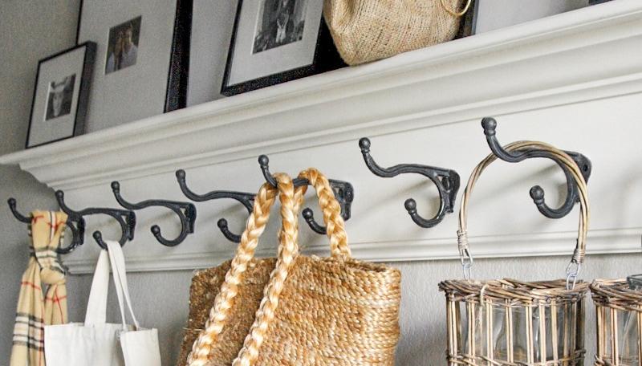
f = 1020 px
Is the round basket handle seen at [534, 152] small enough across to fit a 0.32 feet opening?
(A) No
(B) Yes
A
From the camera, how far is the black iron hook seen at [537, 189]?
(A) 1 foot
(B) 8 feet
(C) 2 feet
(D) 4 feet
D
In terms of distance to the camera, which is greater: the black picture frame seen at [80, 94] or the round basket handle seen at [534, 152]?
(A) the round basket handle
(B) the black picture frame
B
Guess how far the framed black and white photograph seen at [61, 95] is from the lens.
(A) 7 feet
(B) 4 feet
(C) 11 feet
A
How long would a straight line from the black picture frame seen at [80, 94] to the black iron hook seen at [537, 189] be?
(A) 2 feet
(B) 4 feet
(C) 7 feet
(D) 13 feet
B
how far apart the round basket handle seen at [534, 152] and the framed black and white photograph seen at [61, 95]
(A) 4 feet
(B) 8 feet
A
